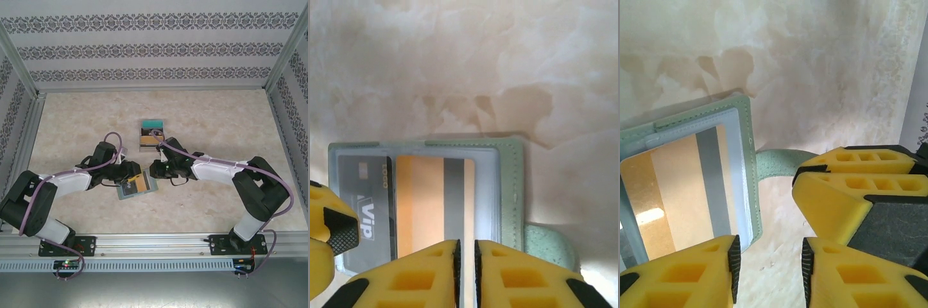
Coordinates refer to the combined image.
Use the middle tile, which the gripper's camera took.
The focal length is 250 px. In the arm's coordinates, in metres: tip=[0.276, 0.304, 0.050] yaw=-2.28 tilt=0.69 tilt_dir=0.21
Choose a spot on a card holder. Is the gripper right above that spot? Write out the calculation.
Card holder: at (511, 186)
Spot straight below the gripper: (510, 224)
Error right in the picture ≈ 0.000 m
Error up in the picture ≈ 0.020 m
Picture right, in the arm's axes = (cos(yaw), sin(yaw)) = (cos(-2.28), sin(-2.28)) = (-0.651, -0.759)
Picture up, in the arm's axes = (-sin(yaw), cos(yaw)) = (0.759, -0.651)
Move = error right * picture right + error up * picture up = 0.000 * (-0.651, -0.759) + 0.020 * (0.759, -0.651) = (0.015, -0.013) m
Target = tip + move = (0.276, 0.304) + (0.015, -0.013) = (0.291, 0.291) m
Length of the move = sqrt(0.015^2 + (-0.013)^2) = 0.01985 m
Lined up (within 0.02 m)? 0.01985 < 0.02, so yes
